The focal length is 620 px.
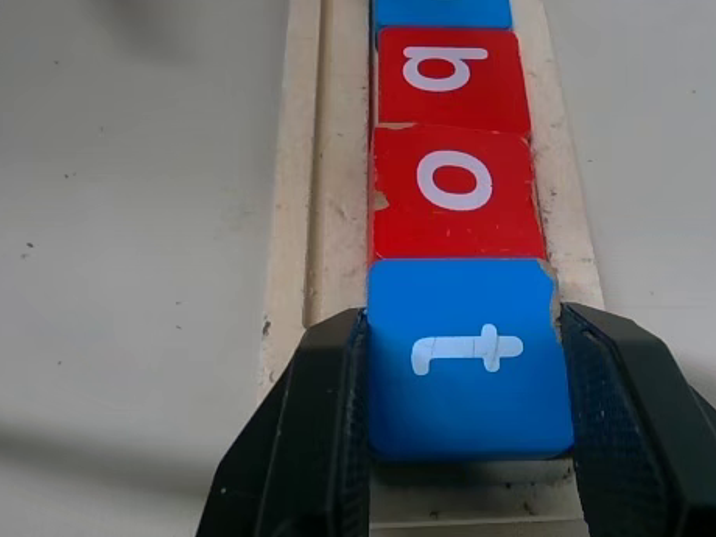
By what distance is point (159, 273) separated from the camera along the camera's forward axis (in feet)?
0.382

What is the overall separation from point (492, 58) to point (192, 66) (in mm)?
67

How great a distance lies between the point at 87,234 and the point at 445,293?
0.071m

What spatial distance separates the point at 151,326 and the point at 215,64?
0.205 feet

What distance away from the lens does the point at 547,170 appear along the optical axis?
0.119m

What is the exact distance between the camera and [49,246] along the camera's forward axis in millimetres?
120

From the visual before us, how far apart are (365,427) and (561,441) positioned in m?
0.027

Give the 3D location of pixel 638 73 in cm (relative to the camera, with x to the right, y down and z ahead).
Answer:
(6.3, -4.4, 13.2)

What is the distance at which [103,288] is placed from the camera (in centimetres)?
11.6

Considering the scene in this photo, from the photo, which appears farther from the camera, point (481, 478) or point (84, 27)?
point (84, 27)

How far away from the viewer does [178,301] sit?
0.114 metres

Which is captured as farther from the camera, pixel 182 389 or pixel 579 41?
pixel 579 41

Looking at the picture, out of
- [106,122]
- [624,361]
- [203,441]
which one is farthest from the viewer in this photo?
[106,122]

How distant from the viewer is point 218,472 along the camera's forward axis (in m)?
0.065

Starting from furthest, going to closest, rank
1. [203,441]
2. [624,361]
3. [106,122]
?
[106,122] → [203,441] → [624,361]

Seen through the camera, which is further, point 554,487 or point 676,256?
point 676,256

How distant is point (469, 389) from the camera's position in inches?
3.40

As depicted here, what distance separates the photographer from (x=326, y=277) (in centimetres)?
11.3

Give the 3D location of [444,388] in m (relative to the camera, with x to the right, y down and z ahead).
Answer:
(0.012, 0.017, 0.087)

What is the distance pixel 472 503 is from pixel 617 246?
0.056 m

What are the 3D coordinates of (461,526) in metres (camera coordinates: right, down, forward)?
(0.016, 0.040, 0.095)

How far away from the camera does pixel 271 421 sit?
0.069 metres

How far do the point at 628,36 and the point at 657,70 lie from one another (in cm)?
1.1
